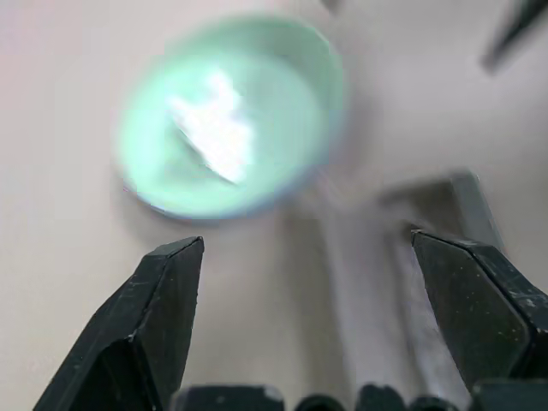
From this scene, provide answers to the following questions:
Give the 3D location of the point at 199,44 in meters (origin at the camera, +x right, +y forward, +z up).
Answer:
(-0.065, 0.289, 0.141)

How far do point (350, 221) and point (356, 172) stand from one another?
35 mm

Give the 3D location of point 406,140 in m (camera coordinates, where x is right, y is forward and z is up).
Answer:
(0.088, 0.225, 0.045)

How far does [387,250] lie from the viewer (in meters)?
0.20

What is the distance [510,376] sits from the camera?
6.3 centimetres

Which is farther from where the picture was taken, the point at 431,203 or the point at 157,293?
the point at 431,203

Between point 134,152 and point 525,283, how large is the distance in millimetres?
256

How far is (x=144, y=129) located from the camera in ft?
0.86

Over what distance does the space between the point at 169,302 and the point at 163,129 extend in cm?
21.4

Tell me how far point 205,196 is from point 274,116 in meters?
0.08

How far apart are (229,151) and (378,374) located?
17.2 centimetres

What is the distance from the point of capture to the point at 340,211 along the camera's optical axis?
219mm

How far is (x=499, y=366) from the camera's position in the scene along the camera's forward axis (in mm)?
66

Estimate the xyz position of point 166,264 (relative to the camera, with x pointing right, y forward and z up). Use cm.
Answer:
(-2.5, 7.7, -1.3)

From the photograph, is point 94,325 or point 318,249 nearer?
point 94,325

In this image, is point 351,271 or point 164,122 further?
point 164,122

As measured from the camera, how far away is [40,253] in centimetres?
26.9

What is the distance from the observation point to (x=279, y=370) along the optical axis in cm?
19.3

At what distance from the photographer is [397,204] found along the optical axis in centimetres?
21.0

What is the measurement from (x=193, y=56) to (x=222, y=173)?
12.0cm

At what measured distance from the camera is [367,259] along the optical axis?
0.20 meters

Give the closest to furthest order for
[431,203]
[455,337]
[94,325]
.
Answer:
[94,325] → [455,337] → [431,203]

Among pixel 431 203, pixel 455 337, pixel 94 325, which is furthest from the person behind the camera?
pixel 431 203
